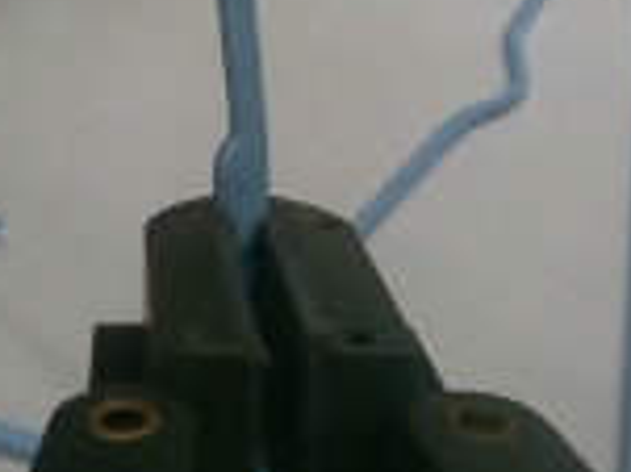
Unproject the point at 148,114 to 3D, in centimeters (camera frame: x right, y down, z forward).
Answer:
(-4.8, -3.4, 25.3)

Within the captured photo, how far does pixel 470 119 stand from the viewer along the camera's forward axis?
25.9 cm

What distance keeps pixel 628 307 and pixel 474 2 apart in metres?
0.106

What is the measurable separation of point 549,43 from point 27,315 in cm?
16.9

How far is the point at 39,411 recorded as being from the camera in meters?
0.205

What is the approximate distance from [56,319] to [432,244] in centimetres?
9.7

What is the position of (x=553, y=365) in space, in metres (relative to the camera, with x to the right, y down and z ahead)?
(0.054, 0.030, 0.224)

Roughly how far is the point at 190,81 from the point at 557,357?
0.403 feet

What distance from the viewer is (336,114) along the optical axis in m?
0.259

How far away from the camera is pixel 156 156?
0.246 m

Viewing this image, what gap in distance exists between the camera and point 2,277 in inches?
8.72

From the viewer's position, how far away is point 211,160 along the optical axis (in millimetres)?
247

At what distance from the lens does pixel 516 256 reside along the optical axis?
0.786 feet

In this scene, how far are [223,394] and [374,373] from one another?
0.012 metres

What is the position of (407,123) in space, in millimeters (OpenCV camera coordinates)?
(24, -31, 260)

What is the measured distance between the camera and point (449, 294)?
0.761 ft

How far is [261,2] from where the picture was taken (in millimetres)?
280

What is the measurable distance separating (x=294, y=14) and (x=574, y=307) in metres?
0.117
